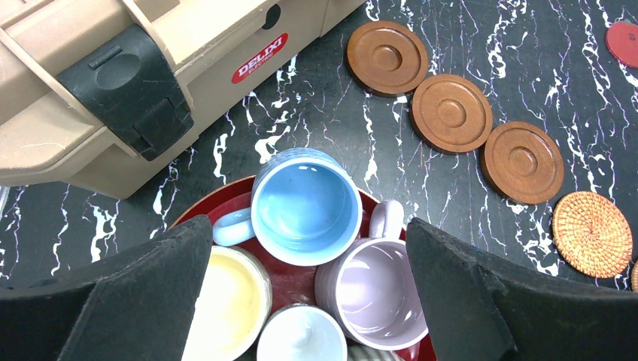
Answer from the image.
If objects were handed over in order from the top of the image to the bottom, which of the light blue mug at <302, 216> or the mauve mug at <366, 293> would be handed over last?
(A) the light blue mug
(B) the mauve mug
(B) the mauve mug
Would a gripper nudging the smaller-looking woven coaster at <590, 226> straight to the image's closest side edge push it left or right?
(A) left
(B) right
(B) right
On a centred gripper, which side is a bumper pad against the smaller-looking woven coaster at <590, 226> least needed, left or right?
(A) right
(B) left
(B) left
Seen from the wrist camera, should the robot steer its gripper left or right to retreat from the mauve mug at <366, 293>?
(A) right
(B) left
(B) left
